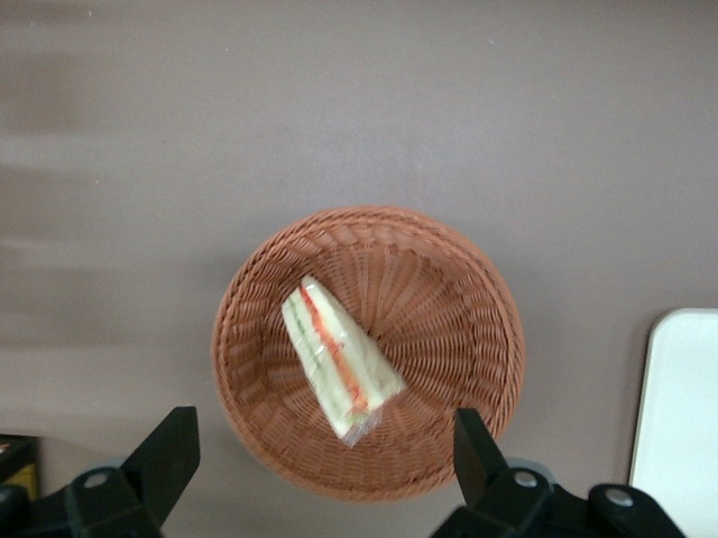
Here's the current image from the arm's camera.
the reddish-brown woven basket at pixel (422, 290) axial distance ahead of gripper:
27 centimetres.
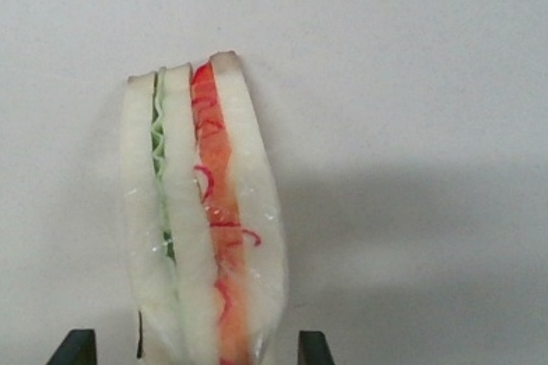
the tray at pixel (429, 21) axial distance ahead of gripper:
8 centimetres.
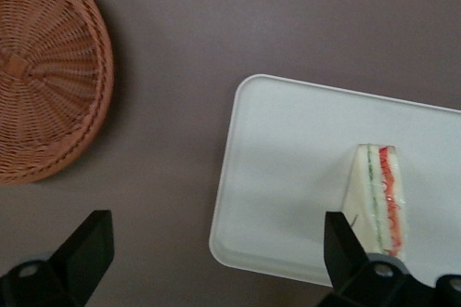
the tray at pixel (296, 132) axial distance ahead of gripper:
31 centimetres.
